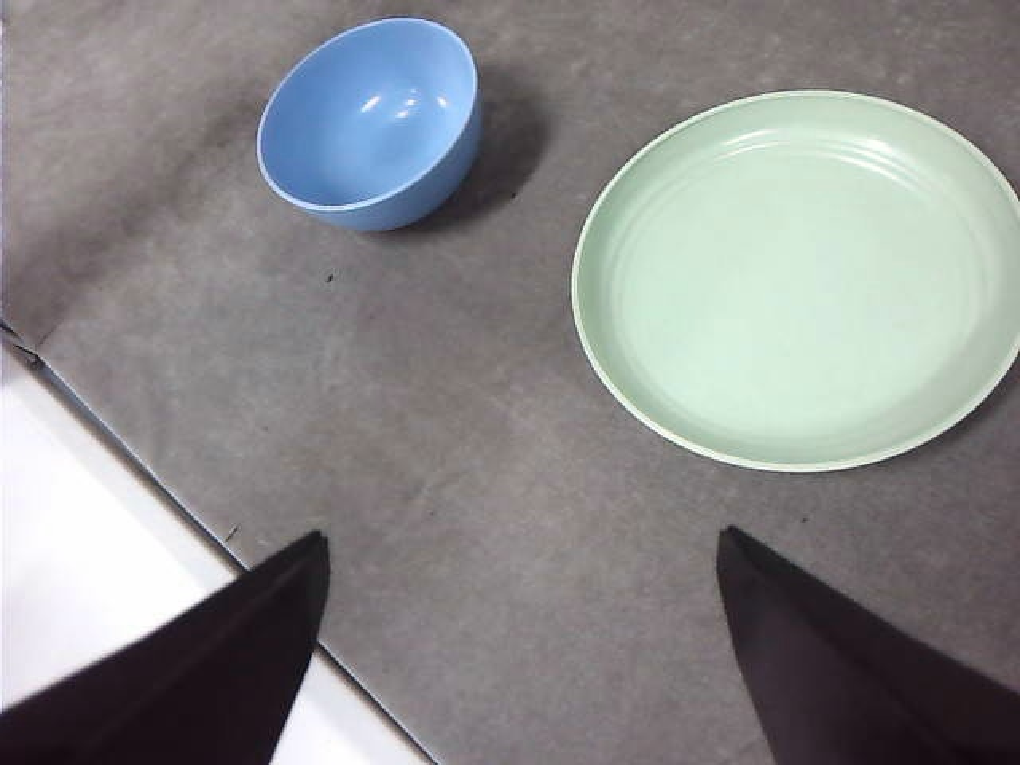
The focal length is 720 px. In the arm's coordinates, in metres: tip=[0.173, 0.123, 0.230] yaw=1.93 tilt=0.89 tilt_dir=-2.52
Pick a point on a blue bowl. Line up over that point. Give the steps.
Blue bowl: at (370, 128)
Going straight down, the gripper lands at: (676, 673)
Error right in the picture ≈ -0.162 m
Error up in the picture ≈ 0.330 m
Picture right, in the arm's axes = (cos(yaw), sin(yaw)) = (cos(1.93), sin(1.93)) = (-0.352, 0.936)
Picture up, in the arm's axes = (-sin(yaw), cos(yaw)) = (-0.936, -0.352)
Move = error right × picture right + error up × picture up = -0.162 × (-0.352, 0.936) + 0.330 × (-0.936, -0.352) = (-0.252, -0.268) m
Goal = tip + move = (0.173, 0.123) + (-0.252, -0.268) = (-0.079, -0.145) m
Length of the move = √((-0.252)² + (-0.268)²) = 0.368 m
Lined up before moving (within 0.02 m)? 0.368 ≥ 0.02, so no
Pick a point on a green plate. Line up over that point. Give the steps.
Green plate: at (799, 263)
Going straight down, the gripper lands at: (676, 673)
Error right in the picture ≈ 0.077 m
Error up in the picture ≈ 0.186 m
Picture right, in the arm's axes = (cos(yaw), sin(yaw)) = (cos(1.93), sin(1.93)) = (-0.352, 0.936)
Picture up, in the arm's axes = (-sin(yaw), cos(yaw)) = (-0.936, -0.352)
Move = error right × picture right + error up × picture up = 0.077 × (-0.352, 0.936) + 0.186 × (-0.936, -0.352) = (-0.201, 0.007) m
Goal = tip + move = (0.173, 0.123) + (-0.201, 0.007) = (-0.028, 0.130) m
Length of the move = √((-0.201)² + 0.007²) = 0.201 m
Lined up before moving (within 0.02 m)? 0.201 ≥ 0.02, so no
